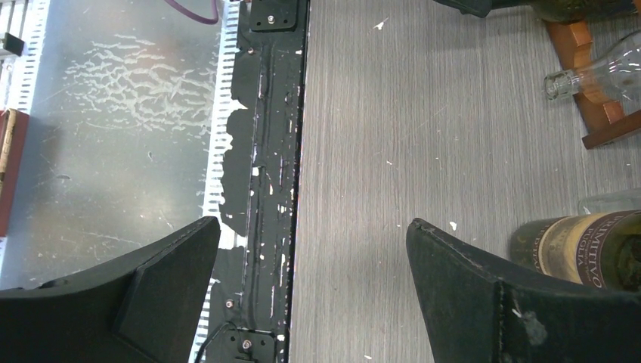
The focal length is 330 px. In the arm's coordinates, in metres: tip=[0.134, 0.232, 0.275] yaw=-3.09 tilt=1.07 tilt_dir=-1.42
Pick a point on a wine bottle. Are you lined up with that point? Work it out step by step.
Wine bottle: pixel (581, 249)
Where the gripper would land, going straight down: (348, 238)
Error right in the picture ≈ 0.173 m
Error up in the picture ≈ -0.012 m
Picture right, in the arm's axes = (cos(yaw), sin(yaw)) = (cos(-3.09), sin(-3.09)) = (-0.999, -0.052)
Picture up, in the arm's axes = (-sin(yaw), cos(yaw)) = (0.052, -0.999)
Move = error right × picture right + error up × picture up = 0.173 × (-0.999, -0.052) + (-0.012) × (0.052, -0.999) = (-0.173, 0.003) m
Target = tip + move = (0.134, 0.232) + (-0.173, 0.003) = (-0.039, 0.235) m
Distance to move = √((-0.173)² + 0.003²) = 0.173 m
Lined up (within 0.02 m)? 0.173 ≥ 0.02, so no
